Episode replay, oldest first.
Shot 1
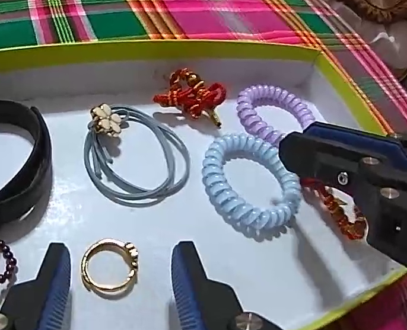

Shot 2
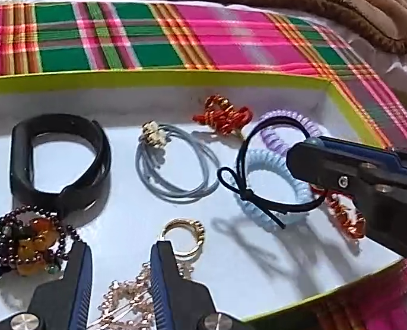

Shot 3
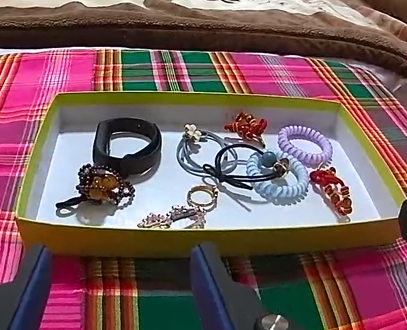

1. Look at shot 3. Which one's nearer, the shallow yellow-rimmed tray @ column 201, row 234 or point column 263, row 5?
The shallow yellow-rimmed tray @ column 201, row 234.
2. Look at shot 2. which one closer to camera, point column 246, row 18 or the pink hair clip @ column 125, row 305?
The pink hair clip @ column 125, row 305.
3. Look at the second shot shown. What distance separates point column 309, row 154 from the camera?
Around 17.6 cm.
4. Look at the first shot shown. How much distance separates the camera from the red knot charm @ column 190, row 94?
Around 19.3 cm.
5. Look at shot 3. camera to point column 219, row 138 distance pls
Around 32.3 cm.
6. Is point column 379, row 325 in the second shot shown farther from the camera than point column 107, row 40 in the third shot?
No.
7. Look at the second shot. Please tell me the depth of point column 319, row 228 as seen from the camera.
Around 21.9 cm.
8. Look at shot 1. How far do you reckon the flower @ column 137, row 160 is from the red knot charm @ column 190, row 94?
Around 4.8 cm.
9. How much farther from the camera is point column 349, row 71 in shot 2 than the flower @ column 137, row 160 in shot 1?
20.2 cm.
